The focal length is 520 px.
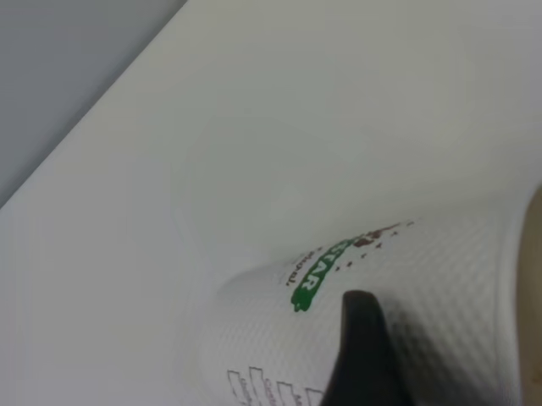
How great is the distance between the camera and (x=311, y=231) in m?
0.24

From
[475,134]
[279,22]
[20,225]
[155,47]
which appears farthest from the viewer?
[20,225]

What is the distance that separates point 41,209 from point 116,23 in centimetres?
15.3

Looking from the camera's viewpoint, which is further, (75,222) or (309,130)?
(75,222)

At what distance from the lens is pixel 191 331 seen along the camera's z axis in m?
0.27

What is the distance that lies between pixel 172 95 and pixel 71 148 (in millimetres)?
108

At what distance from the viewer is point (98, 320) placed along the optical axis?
0.32m

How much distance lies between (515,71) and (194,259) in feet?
0.59

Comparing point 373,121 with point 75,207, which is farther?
point 75,207

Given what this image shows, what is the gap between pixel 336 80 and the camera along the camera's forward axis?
0.25 metres

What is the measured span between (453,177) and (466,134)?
0.02m

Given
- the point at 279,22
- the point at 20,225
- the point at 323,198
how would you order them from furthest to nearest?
1. the point at 20,225
2. the point at 279,22
3. the point at 323,198

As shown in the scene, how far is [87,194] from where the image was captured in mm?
361

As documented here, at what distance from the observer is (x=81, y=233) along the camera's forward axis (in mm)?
356

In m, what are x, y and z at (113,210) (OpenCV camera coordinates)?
(-0.106, 0.001, 0.339)

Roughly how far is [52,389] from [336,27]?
0.28 metres

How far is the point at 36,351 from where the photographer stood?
1.174 ft

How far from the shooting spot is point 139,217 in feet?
1.05

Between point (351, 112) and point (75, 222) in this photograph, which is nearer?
point (351, 112)

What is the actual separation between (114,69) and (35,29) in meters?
0.06

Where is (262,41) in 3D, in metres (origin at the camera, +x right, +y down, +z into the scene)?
(-0.008, -0.093, 0.288)

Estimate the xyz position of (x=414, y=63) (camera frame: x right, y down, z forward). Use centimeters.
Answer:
(6.0, -6.4, 22.8)

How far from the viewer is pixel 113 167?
34.9 cm
